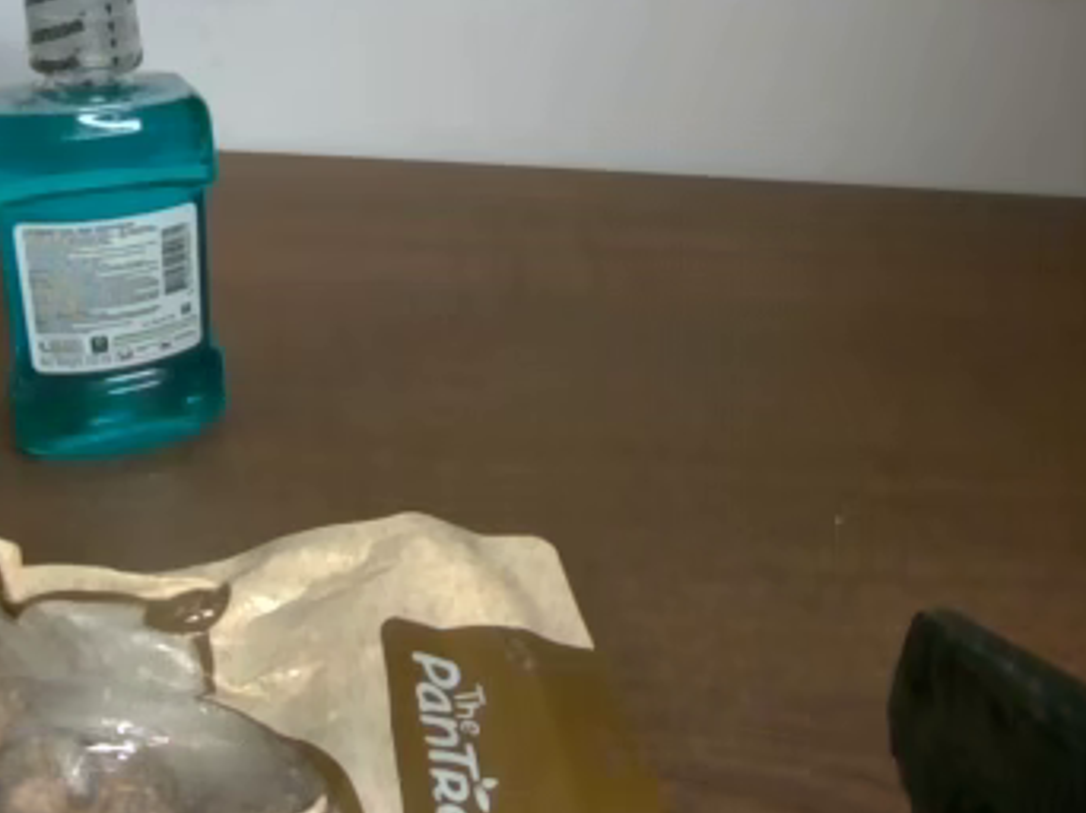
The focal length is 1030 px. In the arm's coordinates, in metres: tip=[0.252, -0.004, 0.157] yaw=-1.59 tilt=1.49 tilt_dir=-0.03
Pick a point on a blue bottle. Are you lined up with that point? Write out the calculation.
Blue bottle: pixel (96, 160)
Spot straight below the gripper: below the picture
Error right in the picture ~ -0.090 m
Error up in the picture ~ 0.230 m
Picture right, in the arm's axes = (cos(yaw), sin(yaw)) = (cos(-1.59), sin(-1.59)) = (-0.019, -1.000)
Picture up, in the arm's axes = (-sin(yaw), cos(yaw)) = (1.000, -0.019)
Move = error right * picture right + error up * picture up = -0.090 * (-0.019, -1.000) + 0.230 * (1.000, -0.019) = (0.232, 0.086) m
Goal = tip + move = (0.252, -0.004) + (0.232, 0.086) = (0.484, 0.082) m
Length of the move = sqrt(0.232**2 + 0.086**2) = 0.247 m
Lined up (within 0.02 m)? 0.247 >= 0.02, so no
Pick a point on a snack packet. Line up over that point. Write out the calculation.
Snack packet: pixel (322, 697)
Spot straight below the gripper: below the picture
Error right in the picture ~ -0.011 m
Error up in the picture ~ 0.102 m
Picture right, in the arm's axes = (cos(yaw), sin(yaw)) = (cos(-1.59), sin(-1.59)) = (-0.019, -1.000)
Picture up, in the arm's axes = (-sin(yaw), cos(yaw)) = (1.000, -0.019)
Move = error right * picture right + error up * picture up = -0.011 * (-0.019, -1.000) + 0.102 * (1.000, -0.019) = (0.102, 0.009) m
Goal = tip + move = (0.252, -0.004) + (0.102, 0.009) = (0.354, 0.005) m
Length of the move = sqrt(0.102**2 + 0.009**2) = 0.102 m
Already lined up (within 0.02 m)? 0.102 >= 0.02, so no
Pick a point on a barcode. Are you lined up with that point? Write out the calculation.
Barcode: pixel (182, 230)
Spot straight below the gripper: below the picture
Error right in the picture ~ -0.068 m
Error up in the picture ~ 0.244 m
Picture right, in the arm's axes = (cos(yaw), sin(yaw)) = (cos(-1.59), sin(-1.59)) = (-0.019, -1.000)
Picture up, in the arm's axes = (-sin(yaw), cos(yaw)) = (1.000, -0.019)
Move = error right * picture right + error up * picture up = -0.068 * (-0.019, -1.000) + 0.244 * (1.000, -0.019) = (0.245, 0.063) m
Goal = tip + move = (0.252, -0.004) + (0.245, 0.063) = (0.497, 0.059) m
Length of the move = sqrt(0.245**2 + 0.063**2) = 0.253 m
Lined up (within 0.02 m)? 0.253 >= 0.02, so no
